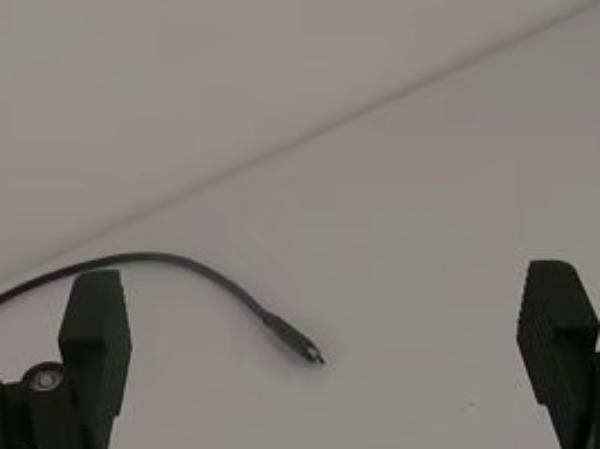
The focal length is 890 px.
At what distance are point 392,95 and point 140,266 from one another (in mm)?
253

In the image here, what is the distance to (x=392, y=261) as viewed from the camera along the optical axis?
44.0 centimetres

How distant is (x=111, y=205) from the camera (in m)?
0.541

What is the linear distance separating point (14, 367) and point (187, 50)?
21.8cm

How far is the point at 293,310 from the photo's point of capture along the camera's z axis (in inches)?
16.39

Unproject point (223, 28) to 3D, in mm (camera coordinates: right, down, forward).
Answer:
(-48, -122, 554)

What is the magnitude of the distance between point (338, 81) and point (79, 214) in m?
0.205

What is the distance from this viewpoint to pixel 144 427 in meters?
0.365

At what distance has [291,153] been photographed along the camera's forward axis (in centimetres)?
56.4

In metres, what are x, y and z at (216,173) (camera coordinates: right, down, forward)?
(-0.055, -0.033, 0.584)

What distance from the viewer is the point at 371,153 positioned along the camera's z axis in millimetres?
548

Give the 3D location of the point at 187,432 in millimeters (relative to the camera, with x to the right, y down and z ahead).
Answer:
(-46, 85, 359)

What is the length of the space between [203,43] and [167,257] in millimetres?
153

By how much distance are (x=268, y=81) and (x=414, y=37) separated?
0.413ft

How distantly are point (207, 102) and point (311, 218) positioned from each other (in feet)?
0.400

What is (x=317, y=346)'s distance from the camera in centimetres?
39.2

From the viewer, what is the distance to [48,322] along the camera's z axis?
47.3cm

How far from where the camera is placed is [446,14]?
65.3cm
